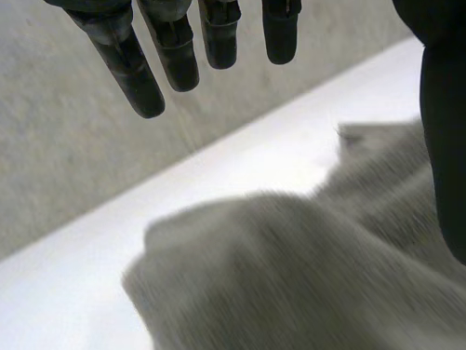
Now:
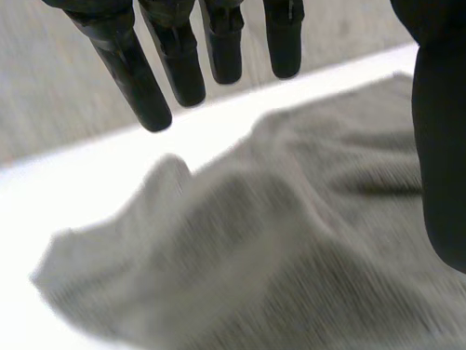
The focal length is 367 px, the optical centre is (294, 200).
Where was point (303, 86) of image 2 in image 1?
[237, 142]
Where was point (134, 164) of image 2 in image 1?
[79, 262]
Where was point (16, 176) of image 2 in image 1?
out of view
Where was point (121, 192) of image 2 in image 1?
[66, 298]
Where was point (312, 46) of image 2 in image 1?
[238, 102]
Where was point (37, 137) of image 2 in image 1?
out of view
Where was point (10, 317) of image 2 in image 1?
out of view
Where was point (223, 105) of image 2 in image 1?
[164, 178]
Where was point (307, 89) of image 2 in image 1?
[240, 146]
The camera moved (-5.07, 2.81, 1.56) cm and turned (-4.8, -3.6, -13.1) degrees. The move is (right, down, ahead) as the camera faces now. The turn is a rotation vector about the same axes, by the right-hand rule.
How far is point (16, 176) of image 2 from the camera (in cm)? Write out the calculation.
Same point in image 1: out of view, so can't triangulate
Depth by eye ≈ 58.3 cm
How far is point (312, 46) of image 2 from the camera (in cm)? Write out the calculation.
Same point in image 1: (238, 102)
Lens distortion: small
Without the rotation = (238, 102) rotated by (4.8, 3.6, 13.1) degrees = (288, 61)
Parallax in x = 288 − 312 = -24 px
Pixels from centre = 288 − 294 = -6 px
Depth = (focal length × move right − pixels from centre × move ahead) ÷ parallax = (367 × (-5.07) − (-6) × 1.56) ÷ (-24) = (-1860.69 − (-9.36)) ÷ (-24) = -1851.33 ÷ (-24) = 77.1 cm
